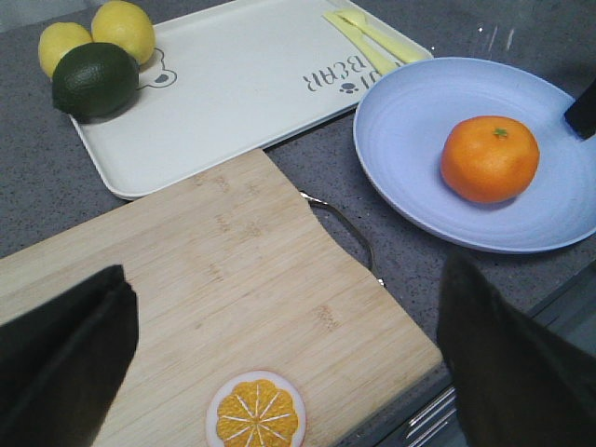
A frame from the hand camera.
* **orange slice disc in frame:** Yes
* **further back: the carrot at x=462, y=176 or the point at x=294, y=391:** Not visible
* **wooden cutting board (x, y):** x=223, y=299
* **depth at the point at x=46, y=207:** 40 centimeters
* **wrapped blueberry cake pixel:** Not in frame
* **tray (x, y):** x=250, y=94
